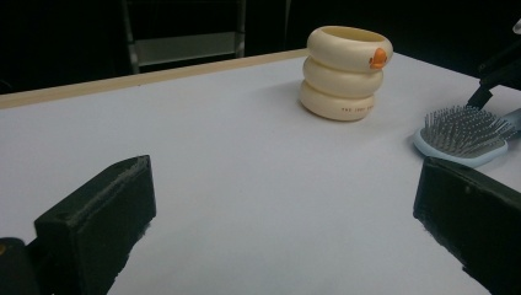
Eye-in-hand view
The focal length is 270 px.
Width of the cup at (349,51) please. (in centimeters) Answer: 9.5cm
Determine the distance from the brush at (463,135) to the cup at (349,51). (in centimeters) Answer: 15.5cm
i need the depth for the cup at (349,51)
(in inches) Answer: 11.5in
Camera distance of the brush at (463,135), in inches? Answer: 11.4in
